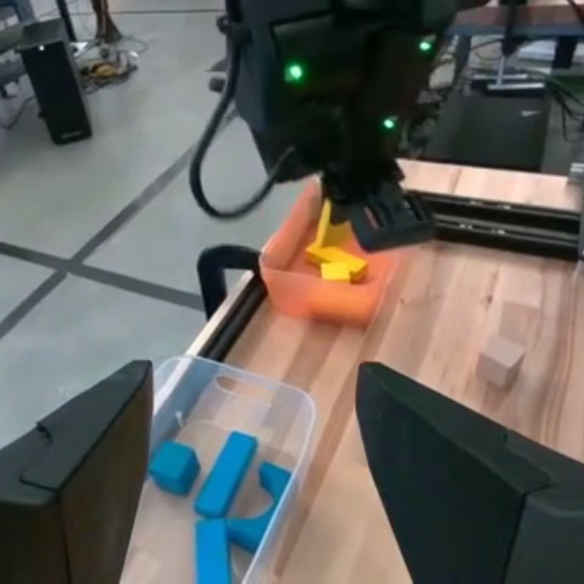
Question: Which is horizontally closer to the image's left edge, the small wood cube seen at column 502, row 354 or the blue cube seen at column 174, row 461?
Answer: The blue cube.

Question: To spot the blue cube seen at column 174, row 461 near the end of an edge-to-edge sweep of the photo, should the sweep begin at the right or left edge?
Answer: Right.

